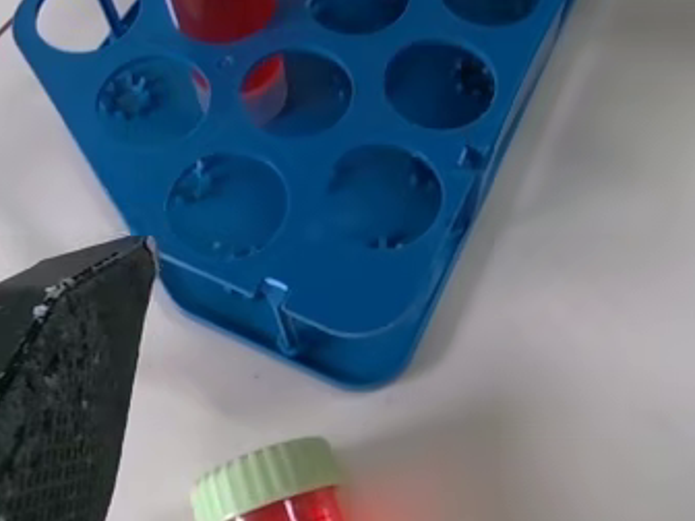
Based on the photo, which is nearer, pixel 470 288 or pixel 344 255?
pixel 344 255

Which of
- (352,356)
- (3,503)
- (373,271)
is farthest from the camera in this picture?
(352,356)

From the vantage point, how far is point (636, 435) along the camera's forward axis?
0.203 metres

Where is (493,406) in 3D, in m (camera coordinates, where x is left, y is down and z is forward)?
(-0.037, 0.036, 0.207)

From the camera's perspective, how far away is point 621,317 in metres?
0.216

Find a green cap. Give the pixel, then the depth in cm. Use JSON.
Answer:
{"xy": [267, 482], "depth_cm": 17.4}

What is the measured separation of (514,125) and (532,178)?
1.7 cm

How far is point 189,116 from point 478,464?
0.369 feet

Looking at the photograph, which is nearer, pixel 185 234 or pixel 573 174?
pixel 185 234

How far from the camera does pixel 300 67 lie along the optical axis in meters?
0.212

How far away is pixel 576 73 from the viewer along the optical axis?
0.248 m

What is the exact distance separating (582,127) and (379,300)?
0.342ft

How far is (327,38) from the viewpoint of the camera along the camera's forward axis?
201mm

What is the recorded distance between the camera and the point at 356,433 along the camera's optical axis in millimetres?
206

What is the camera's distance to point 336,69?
0.210 m

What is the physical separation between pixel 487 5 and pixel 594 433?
115 millimetres

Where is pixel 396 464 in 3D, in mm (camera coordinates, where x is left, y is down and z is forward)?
(-12, 49, 202)

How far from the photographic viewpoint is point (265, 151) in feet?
0.618
